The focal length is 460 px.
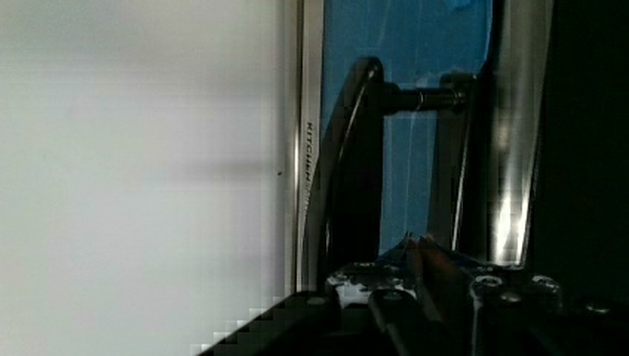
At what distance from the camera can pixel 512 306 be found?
113 mm

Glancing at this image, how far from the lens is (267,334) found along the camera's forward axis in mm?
94

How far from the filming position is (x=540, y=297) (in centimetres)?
11.5

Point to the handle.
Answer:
(356, 149)

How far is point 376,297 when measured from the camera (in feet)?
0.36

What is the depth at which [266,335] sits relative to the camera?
0.306ft

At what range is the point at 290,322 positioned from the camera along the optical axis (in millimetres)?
98

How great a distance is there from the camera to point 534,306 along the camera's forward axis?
11.0cm

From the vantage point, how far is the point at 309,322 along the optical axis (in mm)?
102
